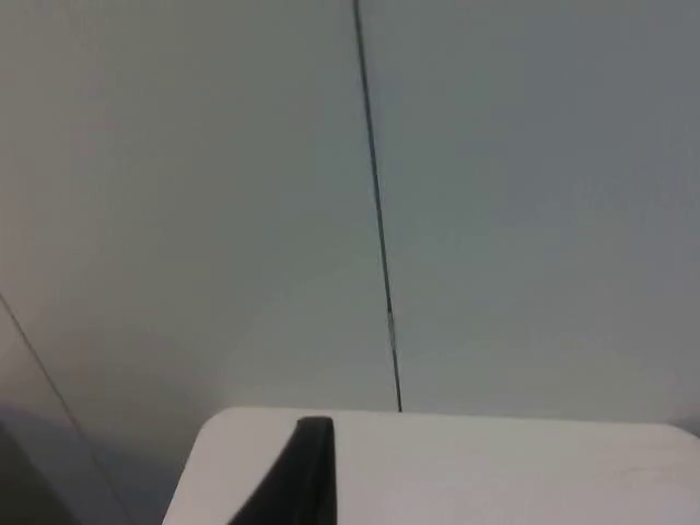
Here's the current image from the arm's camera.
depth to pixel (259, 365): 67.5 cm.
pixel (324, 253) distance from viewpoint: 56.9 cm.
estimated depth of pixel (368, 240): 55.5 cm.
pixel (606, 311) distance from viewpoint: 57.8 cm.
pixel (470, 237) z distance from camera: 54.0 cm.
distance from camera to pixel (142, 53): 46.9 cm.
